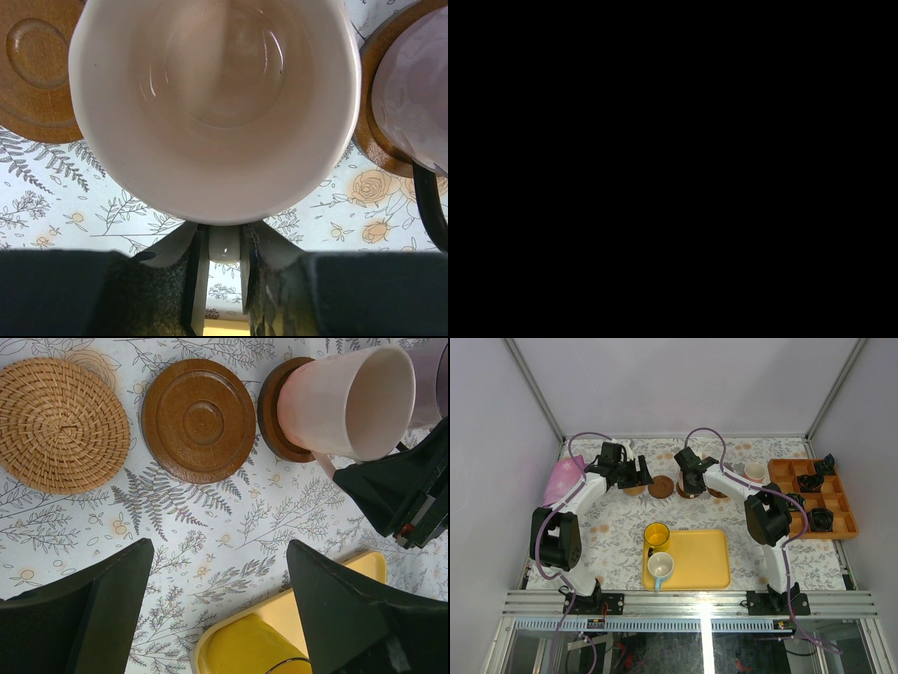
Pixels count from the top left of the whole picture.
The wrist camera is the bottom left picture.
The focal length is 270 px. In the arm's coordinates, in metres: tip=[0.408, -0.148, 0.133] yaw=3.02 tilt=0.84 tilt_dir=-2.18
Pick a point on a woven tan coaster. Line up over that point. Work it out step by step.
Woven tan coaster: pixel (63, 422)
Where the gripper would land: (162, 511)
Error right in the picture ≈ -0.075 m
Error up in the picture ≈ 0.075 m
Picture right, in the arm's axes = (cos(yaw), sin(yaw)) = (cos(3.02), sin(3.02)) = (-0.993, 0.121)
Picture up, in the arm's axes = (-sin(yaw), cos(yaw)) = (-0.121, -0.993)
Move = error right × picture right + error up × picture up = -0.075 × (-0.993, 0.121) + 0.075 × (-0.121, -0.993) = (0.065, -0.084) m
Goal = tip + move = (0.408, -0.148) + (0.065, -0.084) = (0.473, -0.232) m
Distance to move = √(0.065² + (-0.084)²) = 0.106 m
Lined up before the move (within 0.02 m)? 0.106 ≥ 0.02, so no
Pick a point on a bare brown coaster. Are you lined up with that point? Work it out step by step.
Bare brown coaster: pixel (200, 420)
Where the gripper would land: (162, 511)
Error right in the picture ≈ 0.035 m
Error up in the picture ≈ 0.083 m
Picture right, in the arm's axes = (cos(yaw), sin(yaw)) = (cos(3.02), sin(3.02)) = (-0.993, 0.121)
Picture up, in the arm's axes = (-sin(yaw), cos(yaw)) = (-0.121, -0.993)
Move = error right × picture right + error up × picture up = 0.035 × (-0.993, 0.121) + 0.083 × (-0.121, -0.993) = (-0.045, -0.078) m
Goal = tip + move = (0.408, -0.148) + (-0.045, -0.078) = (0.363, -0.226) m
Distance to move = √((-0.045)² + (-0.078)²) = 0.090 m
Lined up (within 0.02 m)? 0.090 ≥ 0.02, so no
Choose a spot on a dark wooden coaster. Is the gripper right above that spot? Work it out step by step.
Dark wooden coaster: pixel (273, 404)
Where the gripper would land: (162, 511)
Error right in the picture ≈ 0.111 m
Error up in the picture ≈ 0.103 m
Picture right, in the arm's axes = (cos(yaw), sin(yaw)) = (cos(3.02), sin(3.02)) = (-0.993, 0.121)
Picture up, in the arm's axes = (-sin(yaw), cos(yaw)) = (-0.121, -0.993)
Move = error right × picture right + error up × picture up = 0.111 × (-0.993, 0.121) + 0.103 × (-0.121, -0.993) = (-0.123, -0.089) m
Goal = tip + move = (0.408, -0.148) + (-0.123, -0.089) = (0.285, -0.237) m
Distance to move = √((-0.123)² + (-0.089)²) = 0.152 m
Lined up (within 0.02 m)? 0.152 ≥ 0.02, so no
